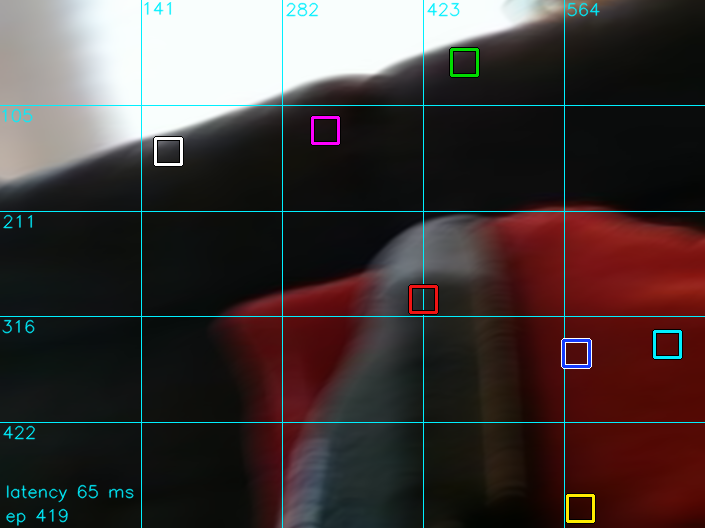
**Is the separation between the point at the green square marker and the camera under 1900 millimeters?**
Yes

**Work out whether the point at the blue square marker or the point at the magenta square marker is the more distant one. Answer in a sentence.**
Between the point at the magenta square marker and the point at the blue square marker, the one that lies farther from the camera is the point at the magenta square marker.

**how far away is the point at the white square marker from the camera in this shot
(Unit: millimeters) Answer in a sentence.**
Measured from the camera, the point at the white square marker is 989 millimeters away.

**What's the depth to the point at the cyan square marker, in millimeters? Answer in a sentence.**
The z-distance from the camera to the point at the cyan square marker is 62 millimeters.

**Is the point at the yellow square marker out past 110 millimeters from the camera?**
No

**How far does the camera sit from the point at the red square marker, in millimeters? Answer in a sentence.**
As far as I can tell, the point at the red square marker is 67 millimeters from the camera.

